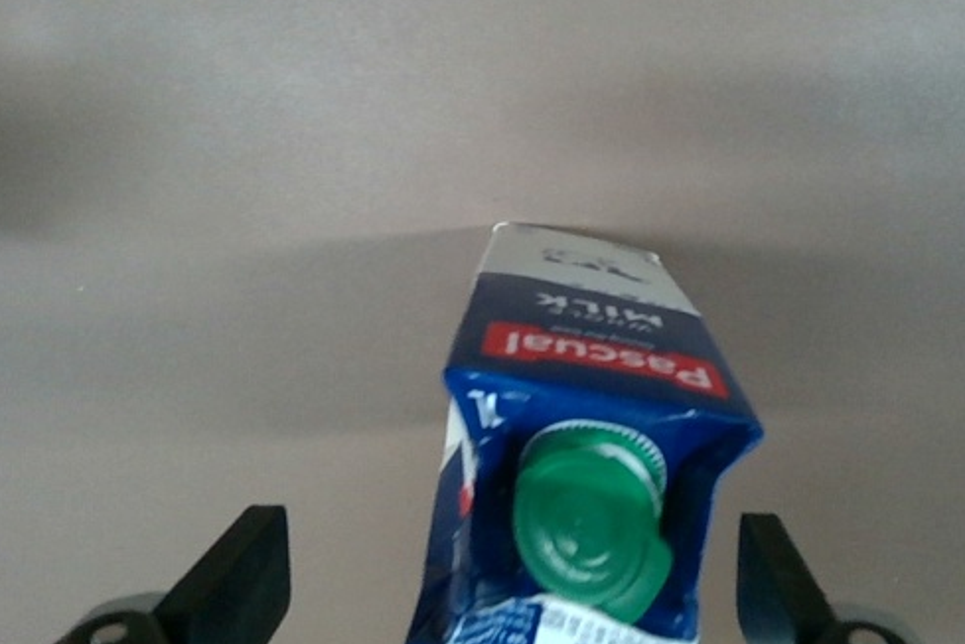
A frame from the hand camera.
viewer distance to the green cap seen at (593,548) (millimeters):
151
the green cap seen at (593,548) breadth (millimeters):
29
